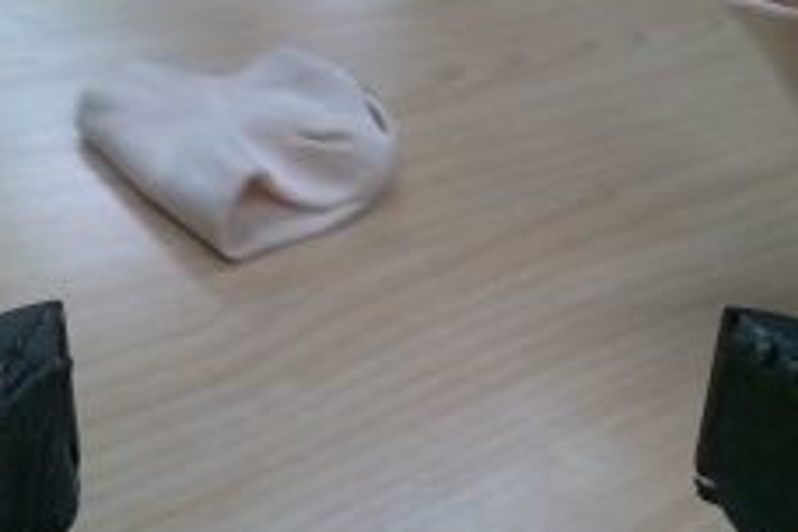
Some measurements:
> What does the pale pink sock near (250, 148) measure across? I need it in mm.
92 millimetres
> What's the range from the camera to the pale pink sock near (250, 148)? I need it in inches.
9.3 inches
